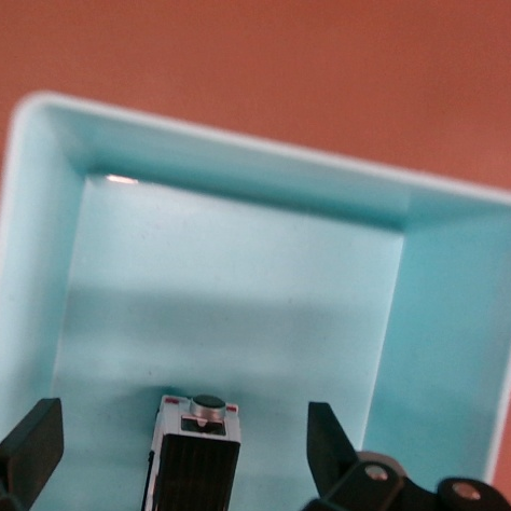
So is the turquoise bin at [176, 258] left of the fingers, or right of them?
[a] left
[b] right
[a] left
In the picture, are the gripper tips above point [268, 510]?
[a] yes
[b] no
[a] yes
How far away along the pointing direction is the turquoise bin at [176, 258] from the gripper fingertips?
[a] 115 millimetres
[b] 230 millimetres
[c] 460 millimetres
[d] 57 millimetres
[a] 115 millimetres
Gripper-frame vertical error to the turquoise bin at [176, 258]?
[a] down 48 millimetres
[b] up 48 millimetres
[b] up 48 millimetres
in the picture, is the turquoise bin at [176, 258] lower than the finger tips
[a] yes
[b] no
[b] no
